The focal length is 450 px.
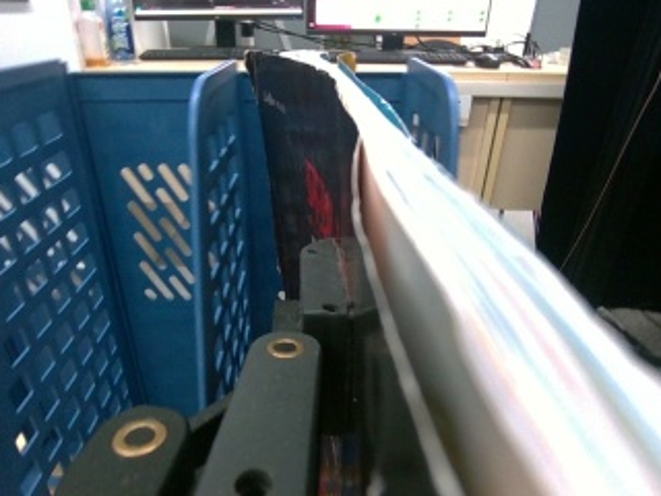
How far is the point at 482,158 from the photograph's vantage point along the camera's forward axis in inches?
53.19

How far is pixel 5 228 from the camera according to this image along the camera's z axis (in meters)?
0.17

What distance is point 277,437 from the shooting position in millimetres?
54

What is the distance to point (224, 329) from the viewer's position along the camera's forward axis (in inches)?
7.54

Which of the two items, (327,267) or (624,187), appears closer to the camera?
(327,267)

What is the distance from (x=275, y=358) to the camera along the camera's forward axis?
6.8 cm

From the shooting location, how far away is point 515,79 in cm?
124.9

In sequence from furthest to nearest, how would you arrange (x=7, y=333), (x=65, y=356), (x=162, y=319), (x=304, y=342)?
(x=162, y=319)
(x=65, y=356)
(x=7, y=333)
(x=304, y=342)

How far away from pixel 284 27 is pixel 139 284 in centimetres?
158.8

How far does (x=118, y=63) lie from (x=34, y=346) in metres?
1.38

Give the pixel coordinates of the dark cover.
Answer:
(310,164)

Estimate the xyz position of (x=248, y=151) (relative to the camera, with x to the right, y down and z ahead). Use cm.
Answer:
(-4.2, -4.9, 22.8)

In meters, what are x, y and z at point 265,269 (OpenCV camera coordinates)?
(-0.038, 0.013, 0.259)

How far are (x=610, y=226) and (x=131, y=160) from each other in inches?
46.06

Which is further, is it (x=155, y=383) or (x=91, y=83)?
(x=155, y=383)

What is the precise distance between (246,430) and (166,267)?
0.735 ft

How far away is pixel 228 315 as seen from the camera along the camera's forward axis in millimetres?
197

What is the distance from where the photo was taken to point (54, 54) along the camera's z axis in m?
1.20
